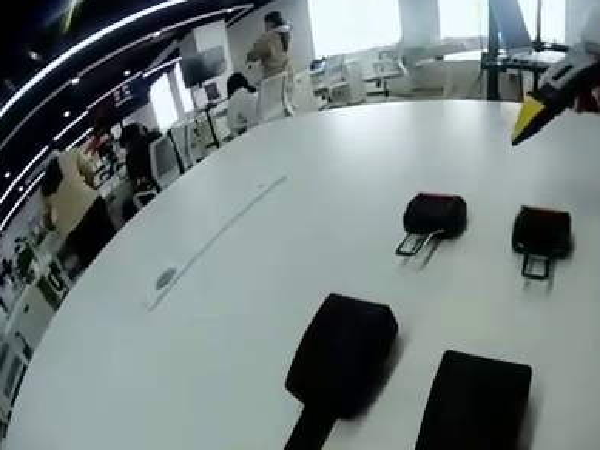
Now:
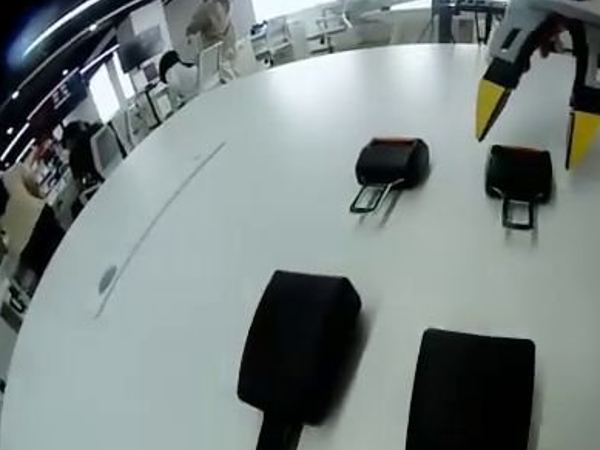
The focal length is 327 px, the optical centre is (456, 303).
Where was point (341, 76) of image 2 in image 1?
[395, 127]
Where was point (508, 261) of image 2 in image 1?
[524, 304]
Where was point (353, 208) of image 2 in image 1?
[399, 252]
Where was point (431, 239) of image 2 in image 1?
[461, 282]
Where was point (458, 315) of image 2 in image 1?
[477, 345]
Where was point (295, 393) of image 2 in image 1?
[335, 389]
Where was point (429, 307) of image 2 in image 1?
[454, 337]
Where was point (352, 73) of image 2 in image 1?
[405, 125]
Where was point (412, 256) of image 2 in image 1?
[444, 295]
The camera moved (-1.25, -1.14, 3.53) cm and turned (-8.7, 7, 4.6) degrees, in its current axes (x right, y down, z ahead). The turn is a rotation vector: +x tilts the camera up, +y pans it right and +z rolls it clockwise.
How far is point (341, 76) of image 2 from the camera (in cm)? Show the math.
Match in image 1: (395, 127)
Lens distortion: too large to triangulate
Estimated depth ≈ 41.0 cm
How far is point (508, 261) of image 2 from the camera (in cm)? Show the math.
Match in image 1: (524, 304)
Lens distortion: small
Corrected for the turn = (524, 304) rotated by (8.7, -7, -4.6) degrees = (482, 251)
Disparity in x = 482 - 508 = -26 px
Pixels from centre = 482 - 456 = 26 px
Depth = (focal length * move right - pixels from centre * move ahead) / disparity = (327 * (-1.25) - 26 * 3.53) / (-26) = (-408.75 - 91.78) / (-26) = -500.53 / (-26) = 19.3 cm
